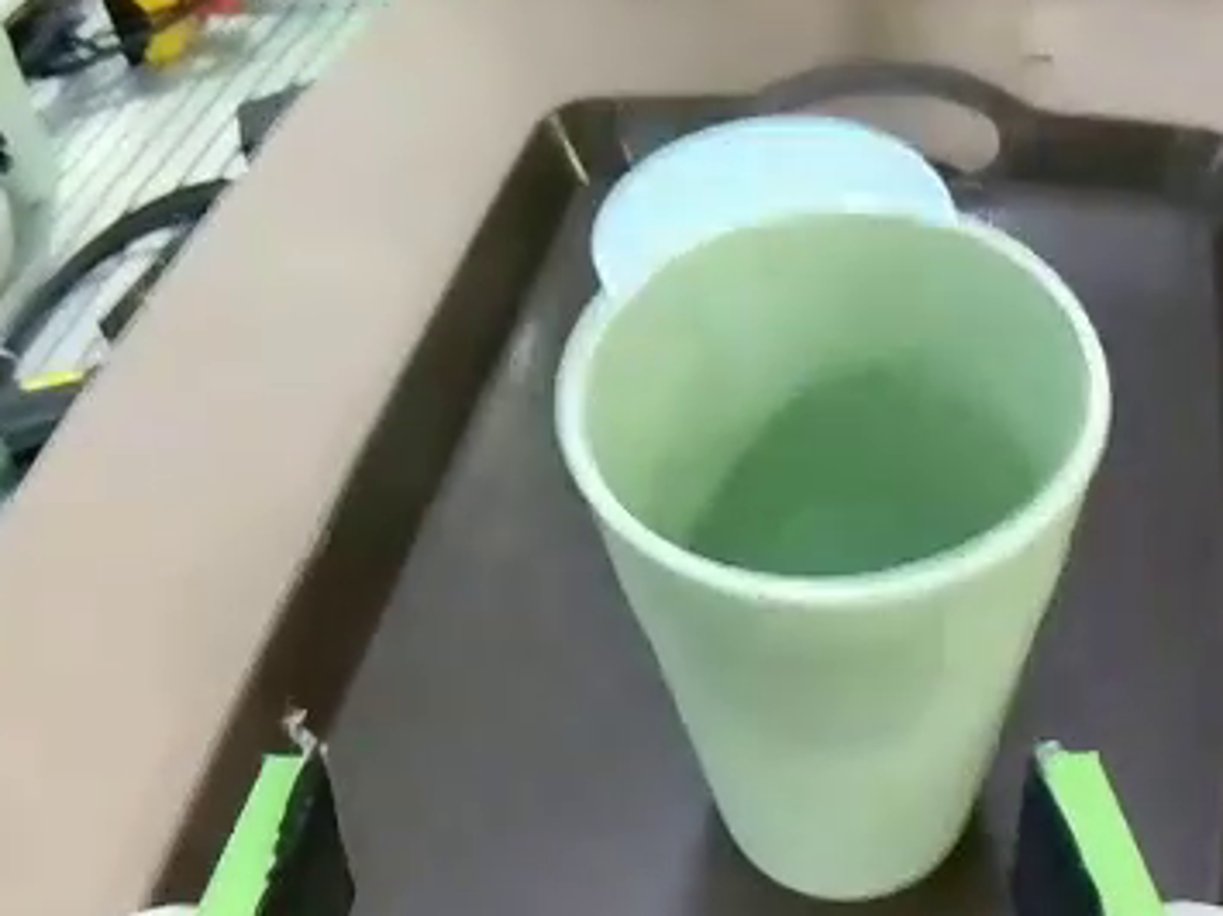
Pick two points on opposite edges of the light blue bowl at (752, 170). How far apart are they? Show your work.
Physical size ~ 10.9 cm
Edges: (596, 226), (919, 155)
Size in the image = sqrt((919 - 596)**2 + (226 - 155)**2) = 331 px
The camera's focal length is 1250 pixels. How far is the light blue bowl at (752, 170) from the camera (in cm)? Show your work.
Depth = focal length * physical size / size in the image = 1250 * 10.9 / 331 = 41.2 cm
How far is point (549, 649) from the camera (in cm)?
35.8
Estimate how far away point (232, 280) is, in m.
0.51
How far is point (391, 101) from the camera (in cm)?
58.3
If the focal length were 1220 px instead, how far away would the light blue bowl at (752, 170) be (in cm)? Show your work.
Depth = focal length * physical size / size in the image = 1220 * 10.9 / 331 = 40.2 cm
